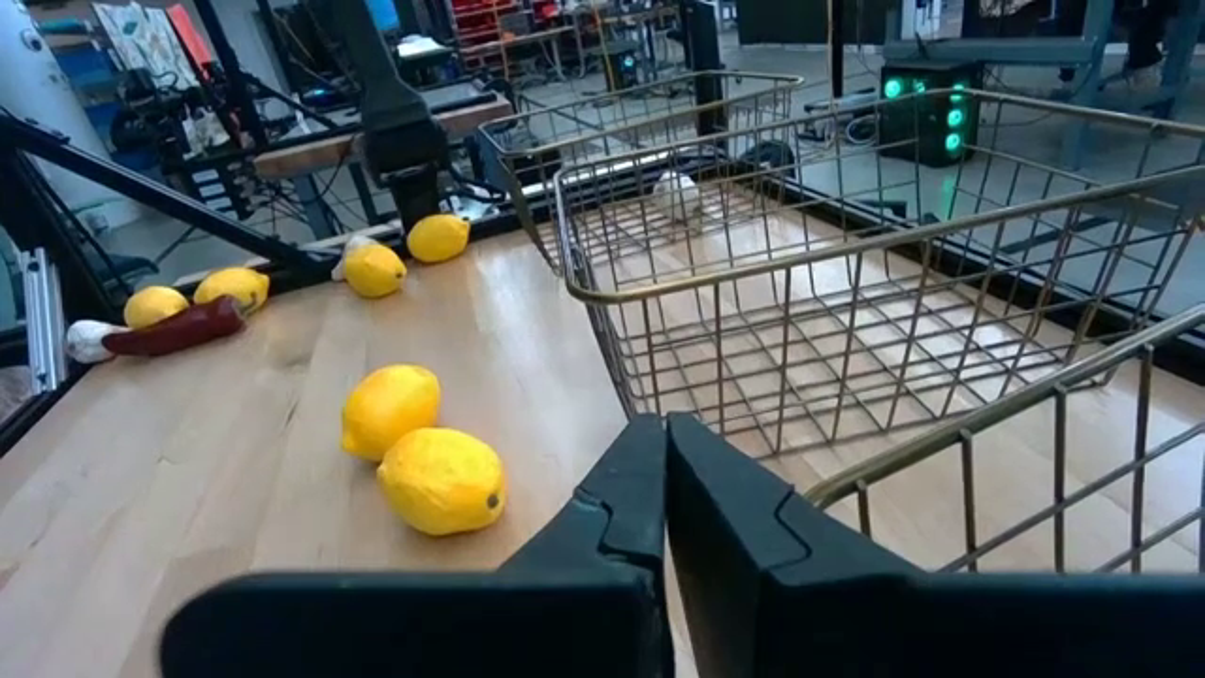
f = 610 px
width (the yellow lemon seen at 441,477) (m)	0.057
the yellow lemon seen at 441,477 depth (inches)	11.2
